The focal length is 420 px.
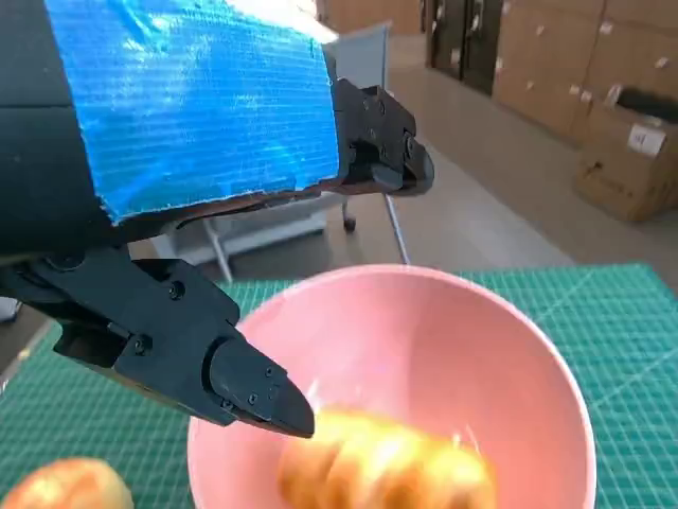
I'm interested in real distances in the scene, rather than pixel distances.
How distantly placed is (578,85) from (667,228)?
2.334ft

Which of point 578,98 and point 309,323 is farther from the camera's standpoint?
point 578,98

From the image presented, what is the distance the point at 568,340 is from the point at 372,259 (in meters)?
1.161

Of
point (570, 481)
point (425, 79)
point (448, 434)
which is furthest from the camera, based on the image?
point (425, 79)

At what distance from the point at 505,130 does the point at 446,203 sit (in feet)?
2.452

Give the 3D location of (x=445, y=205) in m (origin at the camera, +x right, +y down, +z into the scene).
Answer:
(0.433, -0.208, 1.668)

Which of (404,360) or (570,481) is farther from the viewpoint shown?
(404,360)

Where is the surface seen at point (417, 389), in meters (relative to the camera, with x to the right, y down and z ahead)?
(0.058, 0.095, 0.297)

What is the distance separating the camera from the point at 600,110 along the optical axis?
142.4 cm

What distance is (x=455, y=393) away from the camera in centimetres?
28.2

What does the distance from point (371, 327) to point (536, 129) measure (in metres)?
2.159

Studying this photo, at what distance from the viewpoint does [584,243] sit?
4.601 feet

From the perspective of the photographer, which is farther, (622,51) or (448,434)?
(622,51)

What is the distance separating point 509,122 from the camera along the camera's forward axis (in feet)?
7.207

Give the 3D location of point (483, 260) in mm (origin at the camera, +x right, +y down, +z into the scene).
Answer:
(490, 11, 1393)

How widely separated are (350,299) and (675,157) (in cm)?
151.9

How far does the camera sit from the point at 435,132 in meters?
2.206

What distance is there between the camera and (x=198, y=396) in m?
0.090

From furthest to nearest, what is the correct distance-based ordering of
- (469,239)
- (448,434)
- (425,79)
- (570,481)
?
(425,79)
(469,239)
(448,434)
(570,481)

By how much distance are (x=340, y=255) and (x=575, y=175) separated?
0.975 m

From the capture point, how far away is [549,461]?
208 millimetres

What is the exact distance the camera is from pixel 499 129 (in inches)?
84.30

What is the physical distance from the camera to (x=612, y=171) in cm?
144.6
